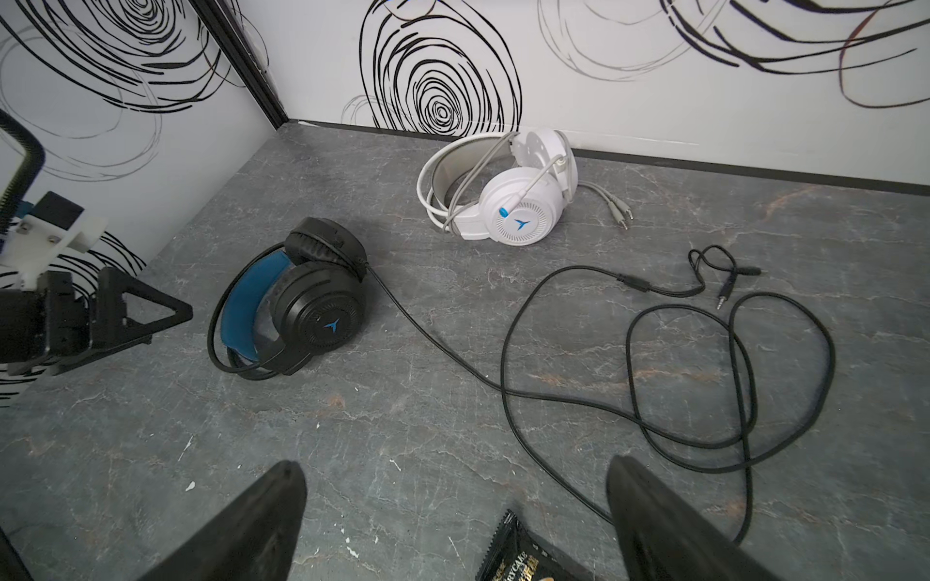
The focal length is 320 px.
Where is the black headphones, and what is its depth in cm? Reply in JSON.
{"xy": [317, 293], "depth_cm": 33.6}
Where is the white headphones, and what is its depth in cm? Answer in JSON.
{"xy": [515, 212], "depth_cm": 36.8}
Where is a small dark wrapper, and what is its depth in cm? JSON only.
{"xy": [518, 559], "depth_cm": 25.3}
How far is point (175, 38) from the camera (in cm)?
58.7
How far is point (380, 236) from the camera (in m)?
0.490
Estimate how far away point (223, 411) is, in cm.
39.2
